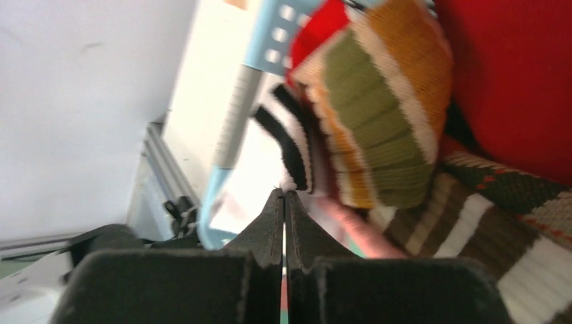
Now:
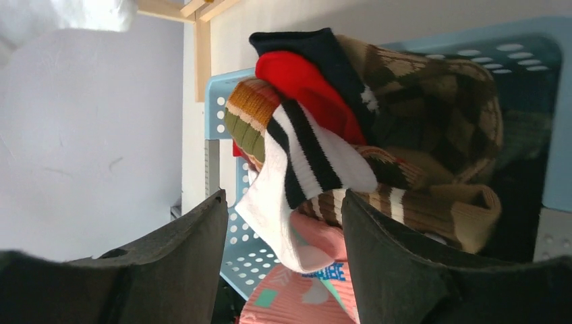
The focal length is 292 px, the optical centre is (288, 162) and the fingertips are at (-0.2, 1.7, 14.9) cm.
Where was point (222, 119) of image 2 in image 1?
[280, 43]
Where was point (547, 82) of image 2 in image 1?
out of view
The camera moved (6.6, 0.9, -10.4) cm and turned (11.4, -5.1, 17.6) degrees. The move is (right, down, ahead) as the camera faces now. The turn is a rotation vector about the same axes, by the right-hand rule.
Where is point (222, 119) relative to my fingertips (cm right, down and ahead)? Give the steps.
In image 1: (280, 43)
Lens distortion: small
With the camera's turn undone = (280, 43) rotated by (-11.4, 5.1, -17.6) degrees = (280, 109)
Parallax in x = 280 − 222 = 58 px
Pixels from centre = 280 − 288 = -8 px
Depth = (focal length × move right − pixels from centre × move ahead) ÷ parallax = (292 × 6.6 − (-8) × (-10.4)) ÷ 58 = (1927.2 − 83.2) ÷ 58 = 1844 ÷ 58 = 31.8 cm
Right of the camera = (x − centre x) × depth ÷ focal length = (222 − 288) × 31.8 ÷ 292 = -7.2 cm
Down from the camera = (y − centre y) × depth ÷ focal length = (119 − 162) × 31.8 ÷ 292 = -4.7 cm
Offset = (right, down, depth) − fingertips = (-7.2, -4.7, 31.8) − (-0.2, 1.7, 14.9) = (-7.0, -6.4, 16.9) cm
If I closed now, would that point be between the fingertips? no
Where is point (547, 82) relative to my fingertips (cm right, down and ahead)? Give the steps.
In image 1: out of view, so can't triangulate
Depth ≈ 14.5 cm
Right of the camera = (x − centre x) × depth ÷ focal length = (547 − 288) × 14.5 ÷ 292 = 12.9 cm
Down from the camera = (y − centre y) × depth ÷ focal length = (82 − 162) × 14.5 ÷ 292 = -4.0 cm
Offset = (right, down, depth) − fingertips = (12.9, -4.0, 14.5) − (-0.2, 1.7, 14.9) = (13.1, -5.7, -0.4) cm
If I closed now, would that point be between the fingertips? no
